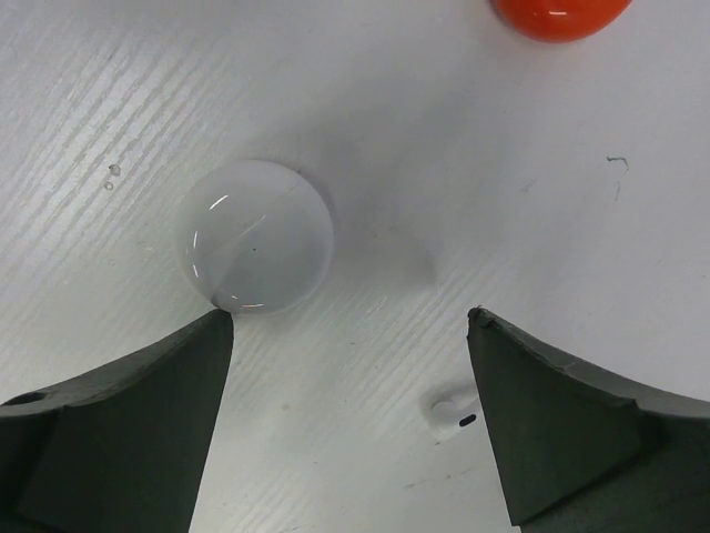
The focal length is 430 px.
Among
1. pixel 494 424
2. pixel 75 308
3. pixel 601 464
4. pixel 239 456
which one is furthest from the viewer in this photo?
pixel 239 456

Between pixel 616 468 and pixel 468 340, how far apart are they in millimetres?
82

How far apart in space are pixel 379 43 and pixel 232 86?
48 mm

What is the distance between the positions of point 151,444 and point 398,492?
13.9 centimetres

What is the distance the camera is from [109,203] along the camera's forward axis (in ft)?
0.443

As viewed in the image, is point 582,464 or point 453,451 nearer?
point 582,464

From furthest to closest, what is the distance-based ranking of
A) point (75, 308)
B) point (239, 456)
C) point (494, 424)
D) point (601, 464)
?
point (239, 456) > point (75, 308) > point (494, 424) > point (601, 464)

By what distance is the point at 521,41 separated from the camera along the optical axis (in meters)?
0.142

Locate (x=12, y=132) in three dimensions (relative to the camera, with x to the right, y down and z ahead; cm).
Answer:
(-9.9, -3.9, 12.4)

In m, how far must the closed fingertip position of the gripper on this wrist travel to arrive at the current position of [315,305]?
0.016

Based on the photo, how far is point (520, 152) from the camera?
0.507 ft

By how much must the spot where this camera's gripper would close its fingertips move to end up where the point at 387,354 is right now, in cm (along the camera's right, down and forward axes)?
(1.5, 1.7, 2.1)

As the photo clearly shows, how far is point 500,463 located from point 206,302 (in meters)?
0.106

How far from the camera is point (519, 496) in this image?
0.342ft

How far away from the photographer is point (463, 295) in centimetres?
16.9

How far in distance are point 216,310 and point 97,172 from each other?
0.056 meters

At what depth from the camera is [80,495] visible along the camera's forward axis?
0.222 ft

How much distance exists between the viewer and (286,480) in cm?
18.1

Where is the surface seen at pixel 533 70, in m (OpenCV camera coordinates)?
(0.061, -0.067, 0.146)

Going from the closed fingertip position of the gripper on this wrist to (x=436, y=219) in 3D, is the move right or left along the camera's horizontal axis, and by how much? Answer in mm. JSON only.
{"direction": "right", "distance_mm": 31}

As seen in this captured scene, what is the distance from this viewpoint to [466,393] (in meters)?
0.184

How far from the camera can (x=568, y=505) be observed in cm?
8.2

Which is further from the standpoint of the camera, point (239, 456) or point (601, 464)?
point (239, 456)

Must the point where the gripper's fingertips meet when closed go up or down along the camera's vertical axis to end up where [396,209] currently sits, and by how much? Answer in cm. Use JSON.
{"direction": "up", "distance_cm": 3.7}

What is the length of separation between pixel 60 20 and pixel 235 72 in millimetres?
47

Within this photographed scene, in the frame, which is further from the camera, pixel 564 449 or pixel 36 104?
pixel 36 104

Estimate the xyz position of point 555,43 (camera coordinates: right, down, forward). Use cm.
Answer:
(6.8, -7.5, 14.4)
